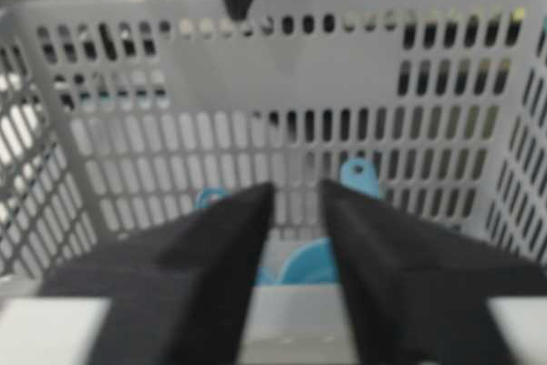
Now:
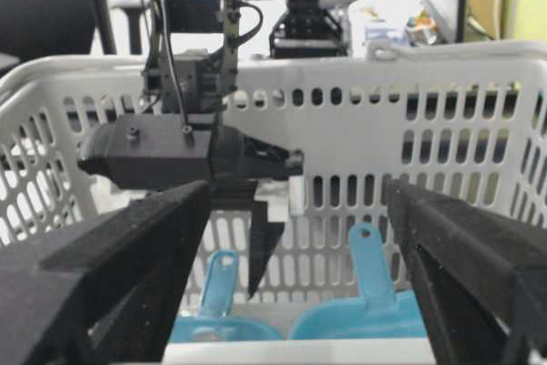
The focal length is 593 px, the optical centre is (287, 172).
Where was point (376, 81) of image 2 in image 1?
[371, 8]
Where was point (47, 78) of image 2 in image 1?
[18, 5]
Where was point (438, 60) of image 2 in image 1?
out of view
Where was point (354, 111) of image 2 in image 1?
[347, 41]
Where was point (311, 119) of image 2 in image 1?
[302, 50]
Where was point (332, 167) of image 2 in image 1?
[324, 101]
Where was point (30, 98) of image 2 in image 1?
[1, 28]
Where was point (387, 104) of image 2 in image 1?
[383, 32]
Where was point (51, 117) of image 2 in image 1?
[25, 49]
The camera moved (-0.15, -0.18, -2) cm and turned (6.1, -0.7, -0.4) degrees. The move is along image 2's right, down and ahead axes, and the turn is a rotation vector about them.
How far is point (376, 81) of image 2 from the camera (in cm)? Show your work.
Same point in image 1: (371, 8)
Lens distortion: small
With the camera's turn undone = (371, 8) rotated by (-6.1, 0.7, 0.4) degrees = (377, 75)
Parallax in y = 75 - 81 = -6 px, too small to triangulate
Depth ~ 44.4 cm
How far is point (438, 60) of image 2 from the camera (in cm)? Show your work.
Same point in image 1: out of view, so can't triangulate
Depth ~ 43.6 cm
